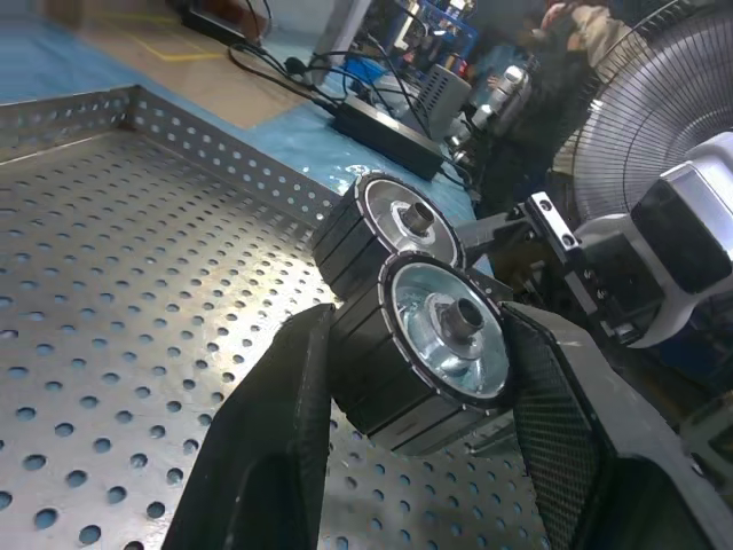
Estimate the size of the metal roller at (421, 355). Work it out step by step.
Actual size ≈ 4.3 cm
Edge pixels: (354, 424), (482, 295)
Apparent size = sqrt((482 - 354)^2 + (424 - 295)^2) = 182 px
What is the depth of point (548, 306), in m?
0.21
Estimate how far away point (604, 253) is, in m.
0.19
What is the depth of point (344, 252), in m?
0.13
